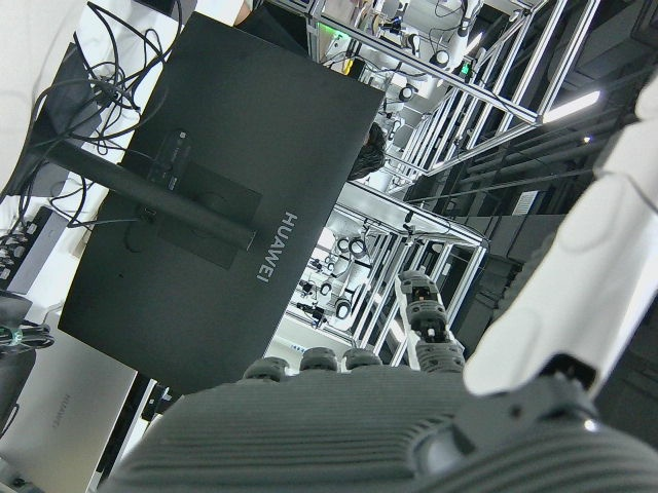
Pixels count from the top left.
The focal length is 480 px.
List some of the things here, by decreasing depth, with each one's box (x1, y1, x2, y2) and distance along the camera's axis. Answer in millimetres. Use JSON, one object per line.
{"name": "silver Huawei laptop", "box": [0, 329, 136, 493], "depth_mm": 889}
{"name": "black cable", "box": [0, 324, 54, 353], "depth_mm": 719}
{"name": "black Huawei monitor", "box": [60, 14, 383, 393], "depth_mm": 686}

